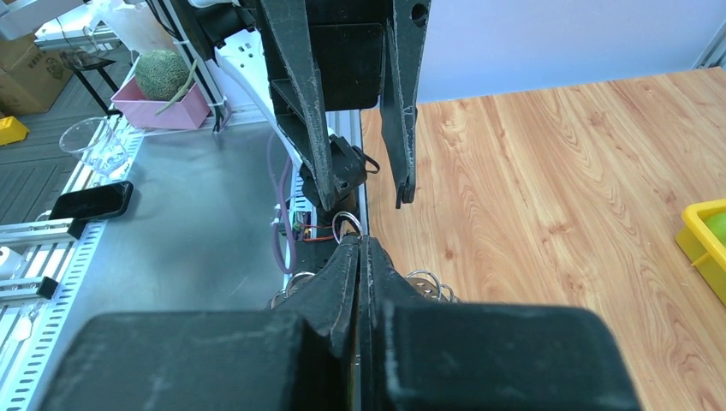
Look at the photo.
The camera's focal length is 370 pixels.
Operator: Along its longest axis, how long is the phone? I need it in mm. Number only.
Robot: 152
